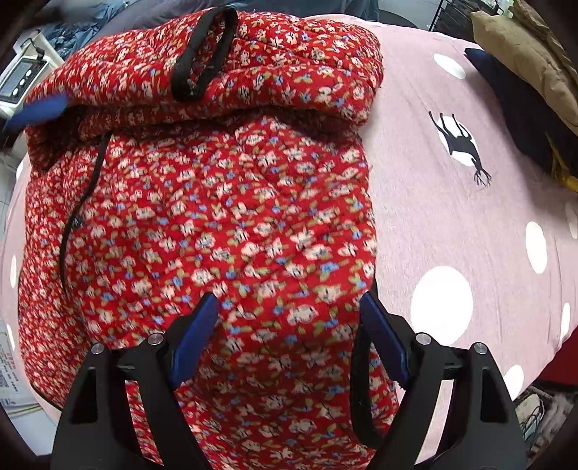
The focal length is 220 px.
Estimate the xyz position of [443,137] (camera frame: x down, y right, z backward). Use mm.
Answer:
(-120, 181, -189)

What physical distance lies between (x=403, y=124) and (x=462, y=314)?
20.6cm

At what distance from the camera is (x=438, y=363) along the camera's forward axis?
0.058 metres

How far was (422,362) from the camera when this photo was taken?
0.061 m

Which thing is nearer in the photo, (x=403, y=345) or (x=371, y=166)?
(x=403, y=345)

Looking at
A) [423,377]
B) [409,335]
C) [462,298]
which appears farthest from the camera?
[462,298]

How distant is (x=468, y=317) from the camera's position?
15.4 centimetres

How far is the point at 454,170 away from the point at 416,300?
0.146 meters

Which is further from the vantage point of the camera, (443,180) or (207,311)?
(443,180)

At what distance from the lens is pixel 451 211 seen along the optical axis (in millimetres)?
173

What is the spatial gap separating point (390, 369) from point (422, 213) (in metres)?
0.154

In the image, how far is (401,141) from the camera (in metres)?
0.191

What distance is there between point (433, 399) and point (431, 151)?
0.760 ft

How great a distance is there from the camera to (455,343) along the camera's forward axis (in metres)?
0.152

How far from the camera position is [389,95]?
0.204m

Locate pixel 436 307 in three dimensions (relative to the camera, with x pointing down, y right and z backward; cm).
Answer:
(5.9, 13.5, -16.1)

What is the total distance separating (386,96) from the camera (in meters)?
0.204
